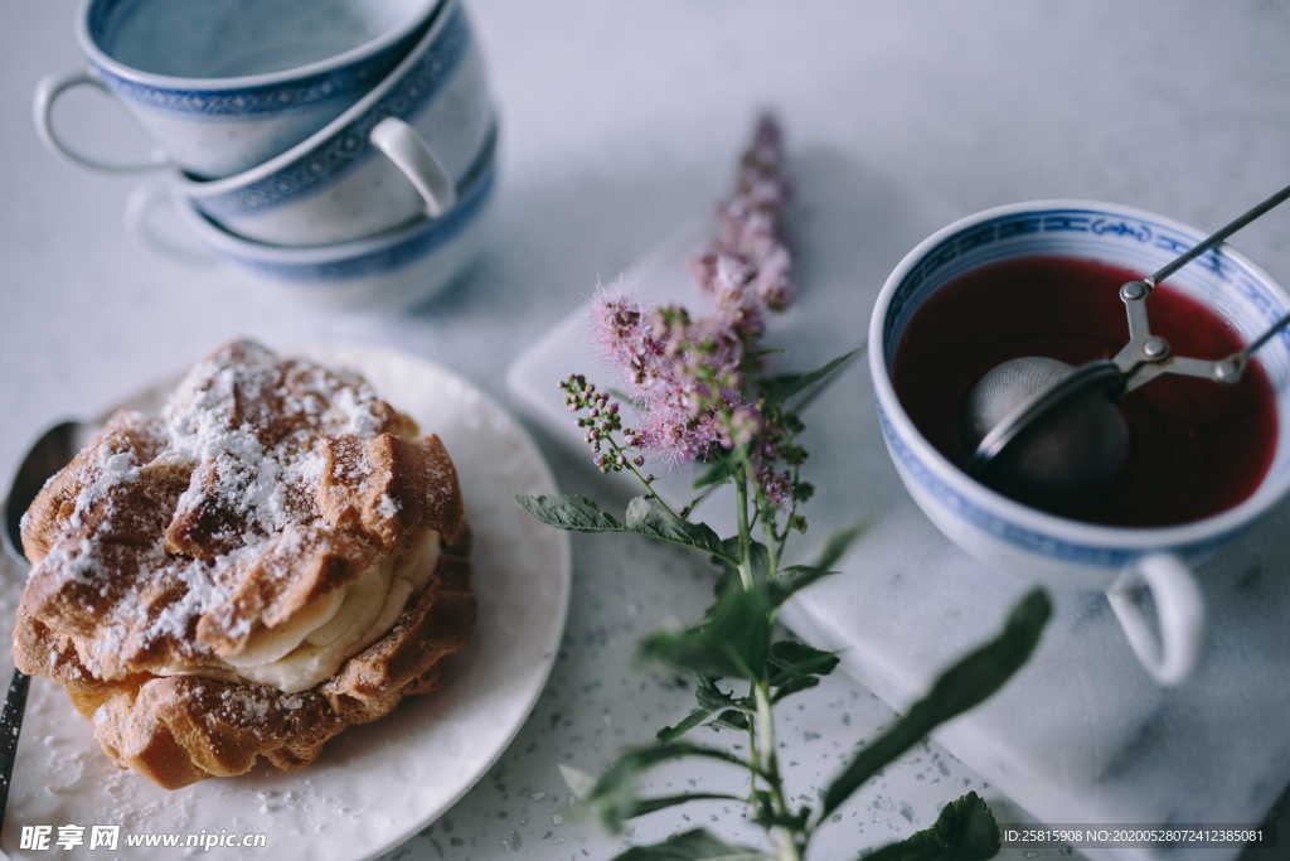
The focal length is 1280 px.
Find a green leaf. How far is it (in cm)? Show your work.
Location: (950, 695)
Edge pixels: (820, 811), (1051, 606)
Apparent size = √((1051 - 820)² + (811 - 606)²) = 309 px
Actual size ≈ 6.5 cm
Depth = focal length · actual size / apparent size = 1280 · 6.5 / 309 = 26.9 cm
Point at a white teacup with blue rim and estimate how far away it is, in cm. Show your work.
Location: (336, 265)
Edge pixels: (136, 236), (481, 250)
Apparent size = √((481 - 136)² + (250 - 236)²) = 345 px
Actual size ≈ 11.3 cm
Depth = focal length · actual size / apparent size = 1280 · 11.3 / 345 = 41.9 cm
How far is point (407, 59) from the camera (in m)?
0.371
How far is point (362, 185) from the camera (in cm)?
38.6
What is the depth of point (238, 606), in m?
0.314
